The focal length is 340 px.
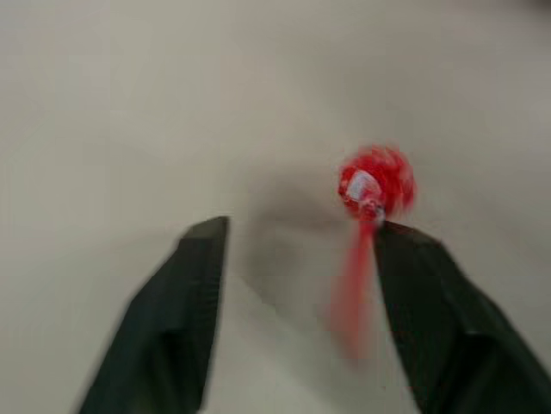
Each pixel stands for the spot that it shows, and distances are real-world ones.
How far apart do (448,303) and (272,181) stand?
0.073 metres

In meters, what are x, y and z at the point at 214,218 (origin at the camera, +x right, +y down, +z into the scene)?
(-0.016, 0.003, 0.091)

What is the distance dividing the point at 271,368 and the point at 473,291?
0.187ft

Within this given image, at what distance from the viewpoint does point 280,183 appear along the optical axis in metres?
0.122

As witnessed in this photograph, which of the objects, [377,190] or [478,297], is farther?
[377,190]

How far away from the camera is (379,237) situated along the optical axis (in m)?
0.095

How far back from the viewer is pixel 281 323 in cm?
10.1

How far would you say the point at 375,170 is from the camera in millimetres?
115

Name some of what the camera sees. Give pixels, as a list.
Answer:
- red stick [355, 289]

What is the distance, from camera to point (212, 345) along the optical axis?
77 millimetres

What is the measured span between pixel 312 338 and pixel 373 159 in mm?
61

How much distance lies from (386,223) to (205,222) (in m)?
0.050

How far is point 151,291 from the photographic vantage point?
0.070 meters

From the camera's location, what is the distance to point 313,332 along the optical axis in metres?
0.100

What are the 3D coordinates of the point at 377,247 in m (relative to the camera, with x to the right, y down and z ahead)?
(0.029, 0.011, 0.095)

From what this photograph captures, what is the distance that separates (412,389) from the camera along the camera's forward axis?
0.075 meters
